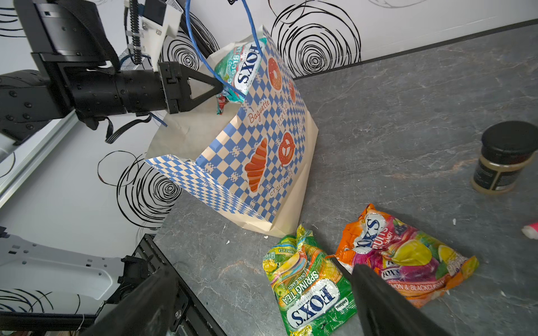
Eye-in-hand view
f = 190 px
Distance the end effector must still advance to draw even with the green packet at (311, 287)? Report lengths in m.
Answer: 0.124 m.
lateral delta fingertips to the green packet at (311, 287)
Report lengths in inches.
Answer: 3.1 in to the right.
